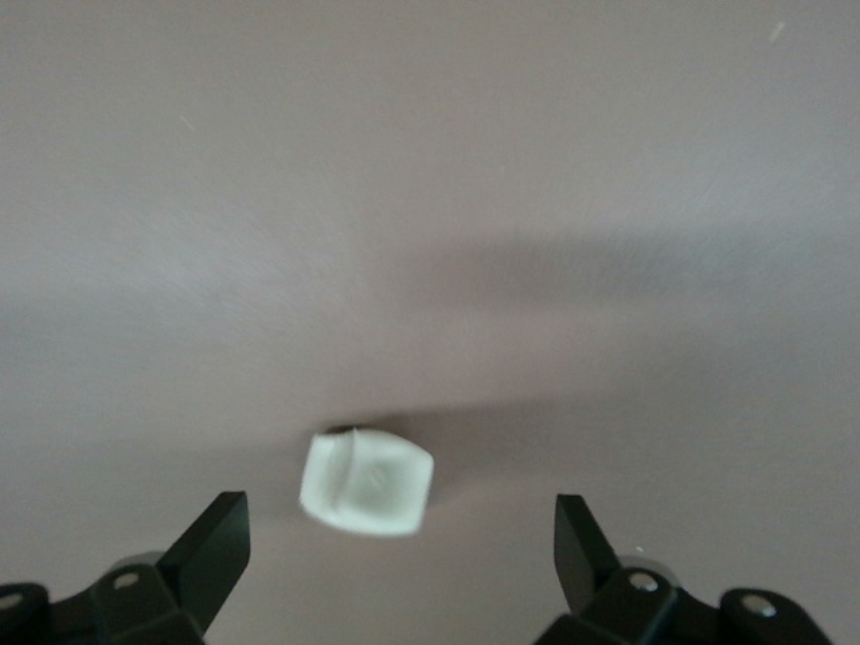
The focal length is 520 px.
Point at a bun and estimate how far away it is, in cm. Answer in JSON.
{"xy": [366, 481], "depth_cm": 23.9}
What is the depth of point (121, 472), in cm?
23.3
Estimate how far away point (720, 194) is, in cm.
23.1
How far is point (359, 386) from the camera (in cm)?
23.4
